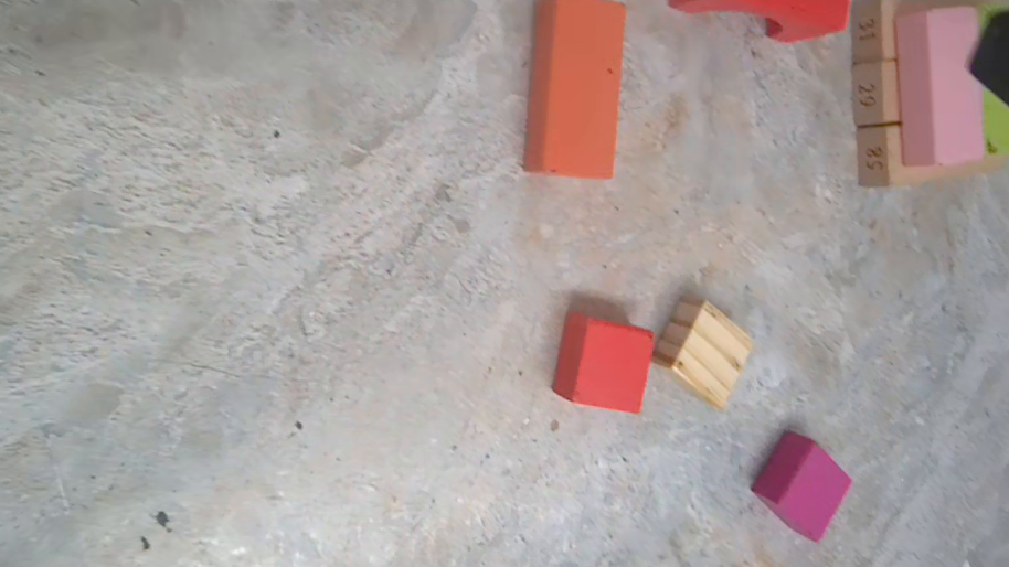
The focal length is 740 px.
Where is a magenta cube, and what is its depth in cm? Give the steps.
Location: (803, 483)
Opposite edges: (766, 462), (838, 506)
Apparent span = sqrt((838 - 766)^2 + (506 - 462)^2) = 84 px
True span: about 3.5 cm
Depth = focal length * true span / apparent span = 740 * 3.5 / 84 = 30.8 cm
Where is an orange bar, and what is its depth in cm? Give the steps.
Location: (575, 93)
Opposite edges: (531, 81), (620, 89)
Apparent span = sqrt((620 - 531)^2 + (89 - 81)^2) = 89 px
True span: about 3.3 cm
Depth = focal length * true span / apparent span = 740 * 3.3 / 89 = 27.4 cm
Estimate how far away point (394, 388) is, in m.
0.259
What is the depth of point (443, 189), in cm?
26.2
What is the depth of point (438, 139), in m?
0.261
